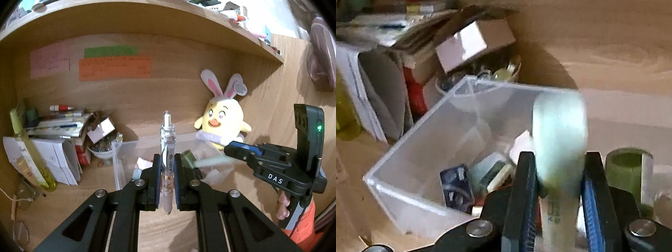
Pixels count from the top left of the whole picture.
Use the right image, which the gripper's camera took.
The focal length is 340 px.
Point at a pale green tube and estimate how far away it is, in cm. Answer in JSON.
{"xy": [559, 150], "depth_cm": 10.0}
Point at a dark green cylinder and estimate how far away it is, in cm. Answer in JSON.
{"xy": [630, 166], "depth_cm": 26.0}
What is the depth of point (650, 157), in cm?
26.3
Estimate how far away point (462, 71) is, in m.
0.397
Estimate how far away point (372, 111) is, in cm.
36.6
